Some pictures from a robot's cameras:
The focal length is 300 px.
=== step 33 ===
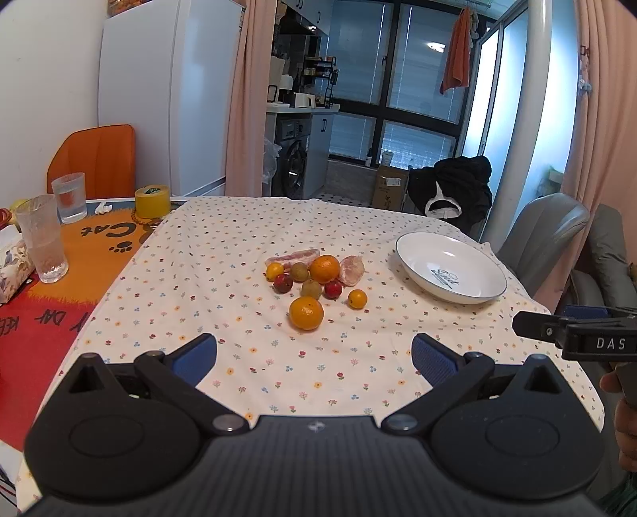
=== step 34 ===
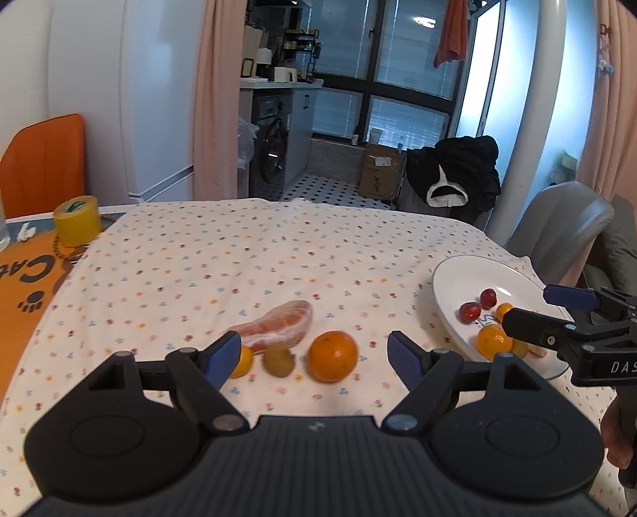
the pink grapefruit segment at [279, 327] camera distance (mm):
253
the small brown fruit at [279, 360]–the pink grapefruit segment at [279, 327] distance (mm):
35
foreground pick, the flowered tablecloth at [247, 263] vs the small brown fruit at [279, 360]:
small brown fruit
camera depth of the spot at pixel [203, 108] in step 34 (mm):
962
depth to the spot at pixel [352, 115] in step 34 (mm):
2521
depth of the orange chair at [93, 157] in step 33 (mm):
900
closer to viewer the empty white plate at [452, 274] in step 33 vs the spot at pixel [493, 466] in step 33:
spot at pixel [493, 466] in step 33
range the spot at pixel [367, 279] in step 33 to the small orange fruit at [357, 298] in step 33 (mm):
75
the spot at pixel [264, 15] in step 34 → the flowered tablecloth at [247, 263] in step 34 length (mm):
2769
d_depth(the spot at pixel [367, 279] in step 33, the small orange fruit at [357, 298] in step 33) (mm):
68
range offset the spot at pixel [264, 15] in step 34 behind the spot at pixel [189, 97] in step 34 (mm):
1034
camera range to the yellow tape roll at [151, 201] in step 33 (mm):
540
